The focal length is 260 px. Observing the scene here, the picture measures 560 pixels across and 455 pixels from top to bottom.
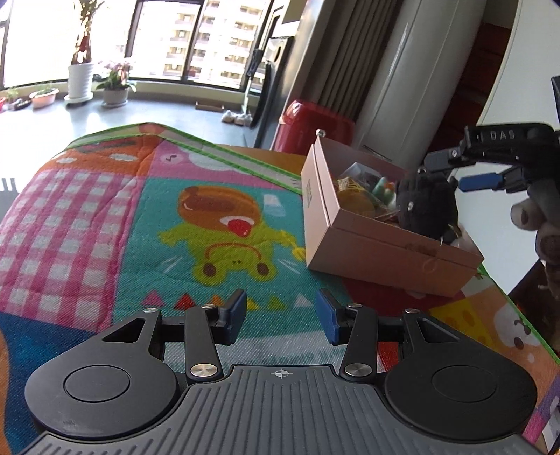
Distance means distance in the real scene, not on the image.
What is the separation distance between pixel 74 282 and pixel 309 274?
19.8 centimetres

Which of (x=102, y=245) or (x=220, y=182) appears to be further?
(x=220, y=182)

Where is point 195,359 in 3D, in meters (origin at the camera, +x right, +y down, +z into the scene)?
(-0.024, 0.036, 0.064)

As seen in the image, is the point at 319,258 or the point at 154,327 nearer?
the point at 154,327

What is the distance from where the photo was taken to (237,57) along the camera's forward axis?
2.311 metres

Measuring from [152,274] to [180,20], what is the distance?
289.8cm

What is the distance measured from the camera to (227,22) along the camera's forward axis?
2010 millimetres

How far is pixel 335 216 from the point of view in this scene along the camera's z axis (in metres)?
0.205

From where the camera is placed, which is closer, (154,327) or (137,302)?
(154,327)

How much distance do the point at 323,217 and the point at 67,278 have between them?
217 mm

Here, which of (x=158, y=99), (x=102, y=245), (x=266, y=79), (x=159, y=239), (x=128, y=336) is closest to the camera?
(x=128, y=336)

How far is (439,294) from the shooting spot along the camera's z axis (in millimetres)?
266

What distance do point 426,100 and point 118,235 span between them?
1053mm

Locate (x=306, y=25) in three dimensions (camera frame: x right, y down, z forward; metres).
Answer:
(0.112, -0.961, 0.945)

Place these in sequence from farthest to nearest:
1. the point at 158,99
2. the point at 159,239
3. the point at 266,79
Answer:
the point at 158,99, the point at 266,79, the point at 159,239

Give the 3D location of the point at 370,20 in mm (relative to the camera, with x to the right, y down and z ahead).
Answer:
(371, -890, 793)

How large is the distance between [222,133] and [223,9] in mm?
1475

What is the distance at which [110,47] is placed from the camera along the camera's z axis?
1.778 meters

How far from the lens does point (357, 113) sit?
1.081 metres

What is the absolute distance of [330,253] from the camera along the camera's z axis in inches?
8.90

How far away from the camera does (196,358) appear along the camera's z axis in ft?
0.214

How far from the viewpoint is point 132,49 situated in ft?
6.262

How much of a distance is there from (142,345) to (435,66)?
1.108 m
